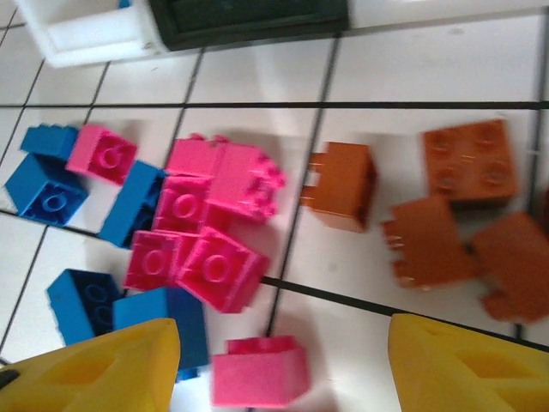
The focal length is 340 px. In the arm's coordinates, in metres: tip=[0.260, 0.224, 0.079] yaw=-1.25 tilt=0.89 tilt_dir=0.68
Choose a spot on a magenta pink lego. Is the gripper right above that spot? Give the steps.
Magenta pink lego: at (262, 372)
Spot straight below the gripper: (342, 334)
Error right in the picture: about -0.024 m
Error up in the picture: about -0.013 m
Picture right, in the arm's axes = (cos(yaw), sin(yaw)) = (cos(-1.25), sin(-1.25)) = (0.315, -0.949)
Picture up, in the arm's axes = (-sin(yaw), cos(yaw)) = (0.949, 0.315)
Move = error right * picture right + error up * picture up = -0.024 * (0.315, -0.949) + (-0.013) * (0.949, 0.315) = (-0.020, 0.019) m
New position = tip + move = (0.260, 0.224) + (-0.020, 0.019) = (0.240, 0.243) m
Distance to move = sqrt((-0.020)^2 + 0.019^2) = 0.028 m
Lined up (within 0.02 m)? 0.028 >= 0.02, so no
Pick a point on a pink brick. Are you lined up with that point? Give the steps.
Pink brick: at (101, 154)
Spot straight below the gripper: (342, 334)
Error right in the picture: about -0.140 m
Error up in the picture: about 0.111 m
Picture right, in the arm's axes = (cos(yaw), sin(yaw)) = (cos(-1.25), sin(-1.25)) = (0.315, -0.949)
Picture up, in the arm's axes = (-sin(yaw), cos(yaw)) = (0.949, 0.315)
Move = error right * picture right + error up * picture up = -0.140 * (0.315, -0.949) + 0.111 * (0.949, 0.315) = (0.061, 0.168) m
New position = tip + move = (0.260, 0.224) + (0.061, 0.168) = (0.321, 0.392) m
Distance to move = sqrt(0.061^2 + 0.168^2) = 0.179 m
Lined up (within 0.02 m)? 0.179 >= 0.02, so no
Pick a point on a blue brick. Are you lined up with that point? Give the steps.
Blue brick: at (48, 193)
Spot straight below the gripper: (342, 334)
Error right in the picture: about -0.186 m
Error up in the picture: about 0.091 m
Picture right, in the arm's axes = (cos(yaw), sin(yaw)) = (cos(-1.25), sin(-1.25)) = (0.315, -0.949)
Picture up, in the arm's axes = (-sin(yaw), cos(yaw)) = (0.949, 0.315)
Move = error right * picture right + error up * picture up = -0.186 * (0.315, -0.949) + 0.091 * (0.949, 0.315) = (0.028, 0.205) m
New position = tip + move = (0.260, 0.224) + (0.028, 0.205) = (0.288, 0.429) m
Distance to move = sqrt(0.028^2 + 0.205^2) = 0.207 m
Lined up (within 0.02 m)? 0.207 >= 0.02, so no
